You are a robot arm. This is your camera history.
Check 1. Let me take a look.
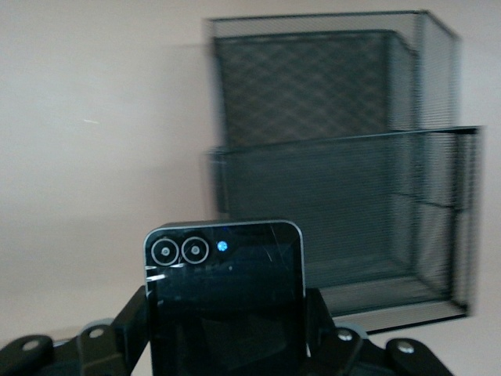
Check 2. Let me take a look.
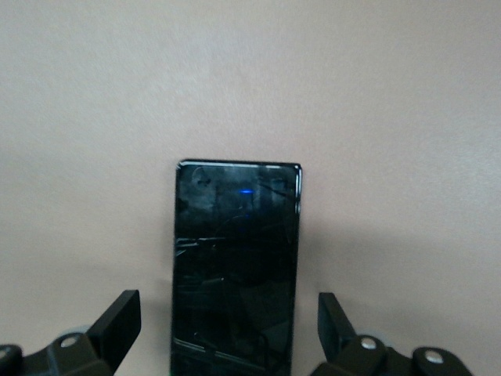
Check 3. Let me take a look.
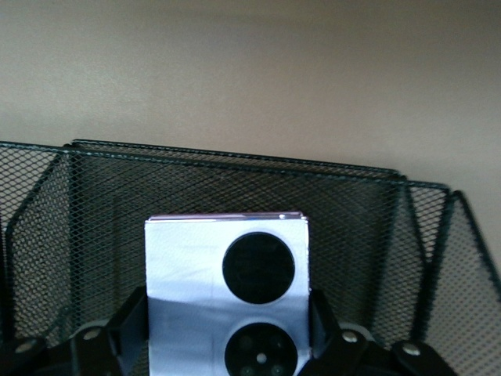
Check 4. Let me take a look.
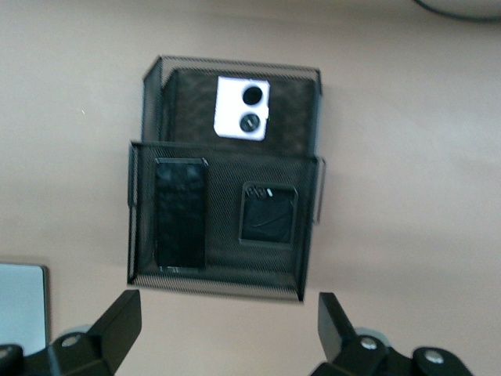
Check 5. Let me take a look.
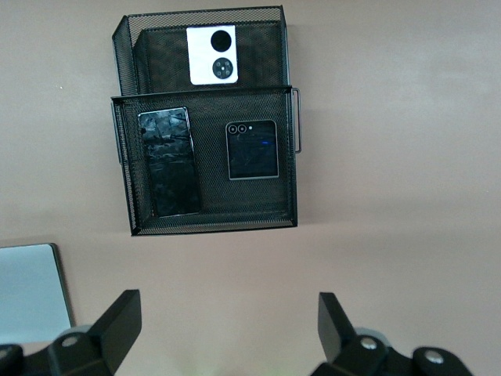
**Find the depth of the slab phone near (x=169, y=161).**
Approx. 44.2 cm

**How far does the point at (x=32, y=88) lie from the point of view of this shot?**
Approx. 55.2 cm

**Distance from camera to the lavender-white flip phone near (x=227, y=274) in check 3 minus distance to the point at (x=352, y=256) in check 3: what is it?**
Approx. -9.8 cm

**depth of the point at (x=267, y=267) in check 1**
Approx. 14.4 cm

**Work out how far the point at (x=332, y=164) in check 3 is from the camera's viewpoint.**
Approx. 21.6 cm

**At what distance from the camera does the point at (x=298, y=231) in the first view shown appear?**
Approx. 14.4 cm

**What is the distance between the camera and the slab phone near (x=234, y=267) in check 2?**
Approx. 17.6 cm

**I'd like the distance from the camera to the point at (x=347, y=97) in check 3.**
Approx. 21.1 cm

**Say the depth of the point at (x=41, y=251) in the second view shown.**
Approx. 18.6 cm

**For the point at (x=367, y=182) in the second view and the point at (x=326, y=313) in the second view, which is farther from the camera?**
The point at (x=367, y=182) in the second view

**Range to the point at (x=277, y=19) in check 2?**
Approx. 17.9 cm

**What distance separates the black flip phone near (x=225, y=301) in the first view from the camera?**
Approx. 14.4 cm

